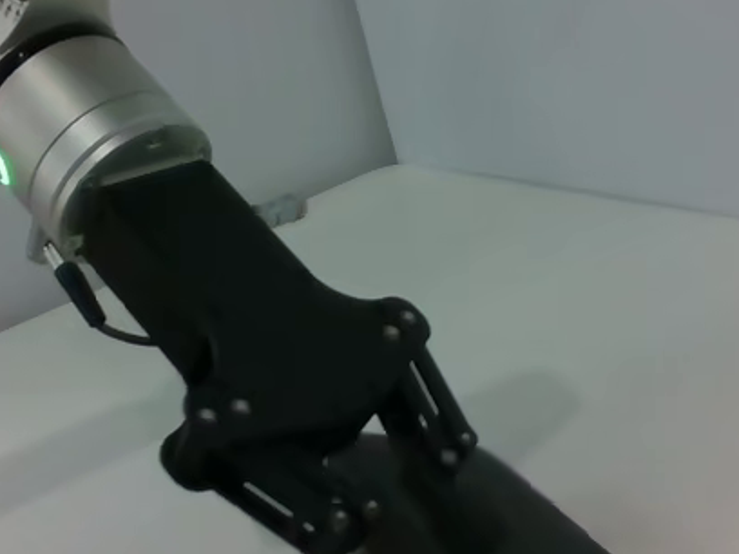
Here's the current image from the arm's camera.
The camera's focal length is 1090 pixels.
[request] Estimate the camera's range to point column 421, row 107. Measure in meters. Format: JSON
[reply] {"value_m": 0.849}
[request] What's the depth of point column 553, row 268 in this frame, in meters? Format: JSON
[reply] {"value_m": 0.664}
[request] Does point column 254, row 540 lie beyond 0.3m of the camera? Format: JSON
[reply] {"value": true}
